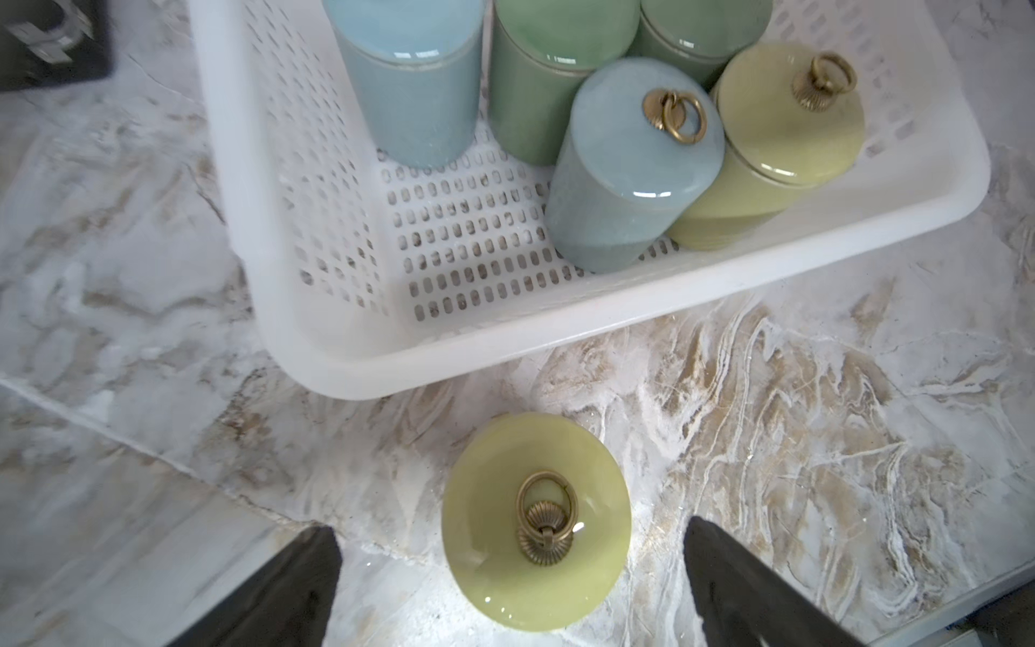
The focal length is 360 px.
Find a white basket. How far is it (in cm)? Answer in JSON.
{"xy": [411, 281], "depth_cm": 23.4}
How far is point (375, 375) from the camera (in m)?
0.128
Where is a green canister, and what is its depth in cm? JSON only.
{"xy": [785, 95], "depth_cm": 17.5}
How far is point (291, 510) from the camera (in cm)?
21.0
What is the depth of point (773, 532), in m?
0.240
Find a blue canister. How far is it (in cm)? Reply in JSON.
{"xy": [411, 43], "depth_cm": 16.3}
